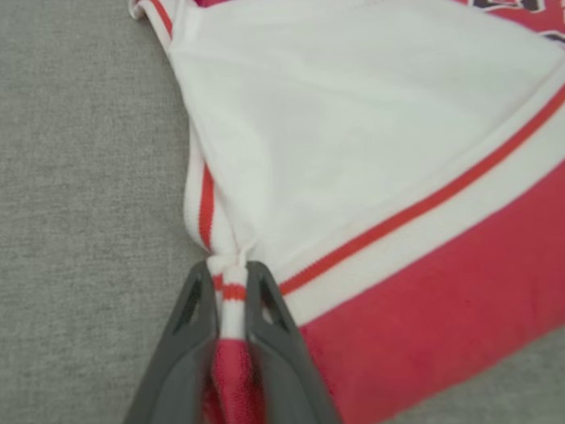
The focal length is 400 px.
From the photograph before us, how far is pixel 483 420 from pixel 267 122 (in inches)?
3.81

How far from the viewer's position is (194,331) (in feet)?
0.247

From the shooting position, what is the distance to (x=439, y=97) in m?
0.130

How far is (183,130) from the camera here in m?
0.130

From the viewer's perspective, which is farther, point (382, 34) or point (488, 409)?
point (382, 34)

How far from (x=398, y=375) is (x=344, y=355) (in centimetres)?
1.3

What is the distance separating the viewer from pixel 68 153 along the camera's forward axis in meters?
0.119

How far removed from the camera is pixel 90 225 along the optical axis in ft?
0.344

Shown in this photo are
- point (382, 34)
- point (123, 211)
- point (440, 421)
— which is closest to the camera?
point (440, 421)

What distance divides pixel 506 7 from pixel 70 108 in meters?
0.189

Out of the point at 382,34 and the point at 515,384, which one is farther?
the point at 382,34

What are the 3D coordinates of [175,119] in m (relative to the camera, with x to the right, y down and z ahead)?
(-0.036, -0.031, 0.132)

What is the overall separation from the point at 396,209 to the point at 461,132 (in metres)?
0.034

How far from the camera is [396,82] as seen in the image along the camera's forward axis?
0.133 m

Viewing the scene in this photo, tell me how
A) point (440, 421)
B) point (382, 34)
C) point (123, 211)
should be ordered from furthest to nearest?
point (382, 34)
point (123, 211)
point (440, 421)

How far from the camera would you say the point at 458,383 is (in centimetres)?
9.4

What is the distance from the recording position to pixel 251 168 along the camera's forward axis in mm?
116

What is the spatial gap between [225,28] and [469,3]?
0.116 metres

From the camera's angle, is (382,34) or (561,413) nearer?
(561,413)

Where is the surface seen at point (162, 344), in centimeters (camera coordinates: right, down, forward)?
(-2.3, 2.6, 7.3)

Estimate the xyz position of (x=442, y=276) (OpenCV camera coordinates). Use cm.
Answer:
(4.0, 1.7, 10.3)

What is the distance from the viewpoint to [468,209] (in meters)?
0.112

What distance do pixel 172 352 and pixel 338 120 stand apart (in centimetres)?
8.6
